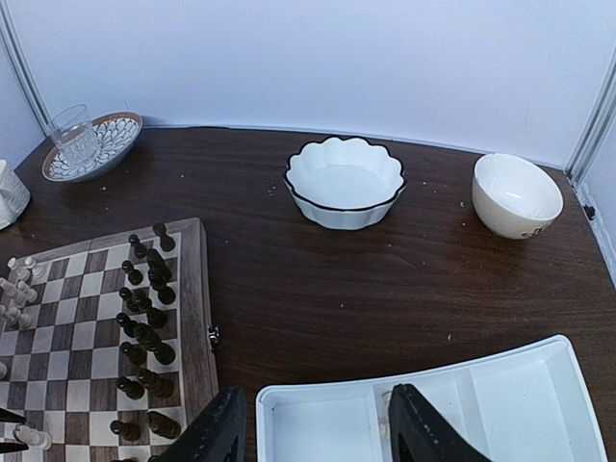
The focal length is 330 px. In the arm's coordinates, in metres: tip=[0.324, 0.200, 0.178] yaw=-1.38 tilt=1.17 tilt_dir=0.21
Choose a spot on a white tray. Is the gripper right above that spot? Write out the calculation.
White tray: pixel (518, 403)
Where the gripper would land: (328, 448)
Offset right in the picture ≈ 0.170 m
Offset up in the picture ≈ 0.014 m
Picture right, in the arm's axes = (cos(yaw), sin(yaw)) = (cos(-1.38), sin(-1.38)) = (0.190, -0.982)
Picture up, in the arm's axes = (-sin(yaw), cos(yaw)) = (0.982, 0.190)
Move = offset right * picture right + offset up * picture up = 0.170 * (0.190, -0.982) + 0.014 * (0.982, 0.190) = (0.046, -0.164) m
Target = tip + move = (0.324, 0.200) + (0.046, -0.164) = (0.370, 0.036) m
Length of the move = sqrt(0.046^2 + (-0.164)^2) = 0.170 m
Lined up (within 0.02 m)? 0.170 >= 0.02, so no
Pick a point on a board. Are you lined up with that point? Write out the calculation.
Board: pixel (64, 361)
Where the gripper would land: (328, 448)
Offset right in the picture ≈ -0.245 m
Offset up in the picture ≈ 0.045 m
Picture right, in the arm's axes = (cos(yaw), sin(yaw)) = (cos(-1.38), sin(-1.38)) = (0.190, -0.982)
Picture up, in the arm's axes = (-sin(yaw), cos(yaw)) = (0.982, 0.190)
Move = offset right * picture right + offset up * picture up = -0.245 * (0.190, -0.982) + 0.045 * (0.982, 0.190) = (-0.002, 0.249) m
Target = tip + move = (0.324, 0.200) + (-0.002, 0.249) = (0.322, 0.449) m
Length of the move = sqrt((-0.002)^2 + 0.249^2) = 0.249 m
Lined up (within 0.02 m)? 0.249 >= 0.02, so no
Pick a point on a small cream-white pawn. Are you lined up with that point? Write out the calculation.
Small cream-white pawn: pixel (31, 294)
Where the gripper would land: (328, 448)
Offset right in the picture ≈ -0.329 m
Offset up in the picture ≈ 0.110 m
Picture right, in the arm's axes = (cos(yaw), sin(yaw)) = (cos(-1.38), sin(-1.38)) = (0.190, -0.982)
Picture up, in the arm's axes = (-sin(yaw), cos(yaw)) = (0.982, 0.190)
Move = offset right * picture right + offset up * picture up = -0.329 * (0.190, -0.982) + 0.110 * (0.982, 0.190) = (0.046, 0.344) m
Target = tip + move = (0.324, 0.200) + (0.046, 0.344) = (0.370, 0.544) m
Length of the move = sqrt(0.046^2 + 0.344^2) = 0.347 m
Lined up (within 0.02 m)? 0.347 >= 0.02, so no
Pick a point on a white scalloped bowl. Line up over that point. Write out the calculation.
White scalloped bowl: pixel (345, 183)
Where the gripper would land: (328, 448)
Offset right in the picture ≈ 0.032 m
Offset up in the picture ≈ 0.297 m
Picture right, in the arm's axes = (cos(yaw), sin(yaw)) = (cos(-1.38), sin(-1.38)) = (0.190, -0.982)
Picture up, in the arm's axes = (-sin(yaw), cos(yaw)) = (0.982, 0.190)
Move = offset right * picture right + offset up * picture up = 0.032 * (0.190, -0.982) + 0.297 * (0.982, 0.190) = (0.298, 0.025) m
Target = tip + move = (0.324, 0.200) + (0.298, 0.025) = (0.622, 0.225) m
Length of the move = sqrt(0.298^2 + 0.025^2) = 0.299 m
Lined up to begin with (within 0.02 m)? 0.299 >= 0.02, so no
